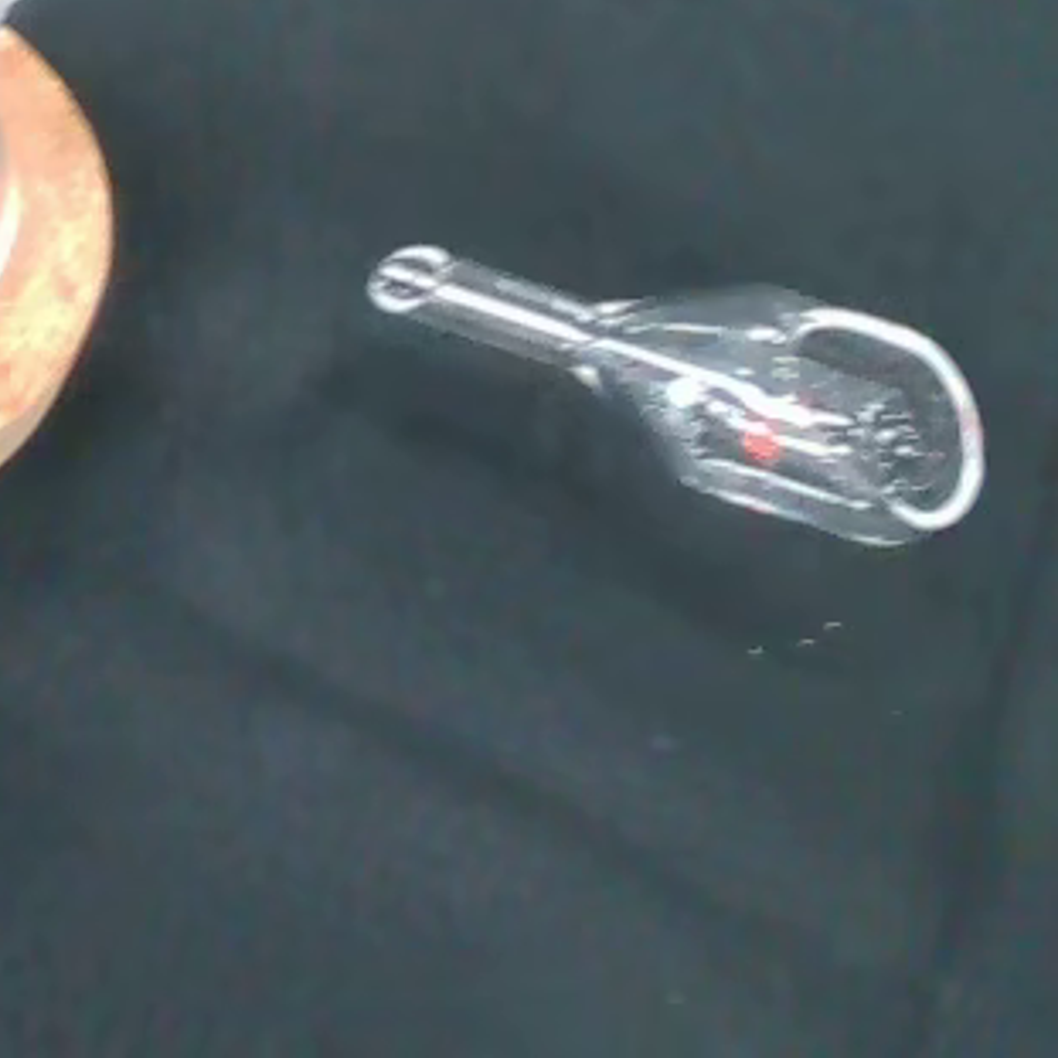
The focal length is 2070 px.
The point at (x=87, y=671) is 0.0 centimeters above the table.
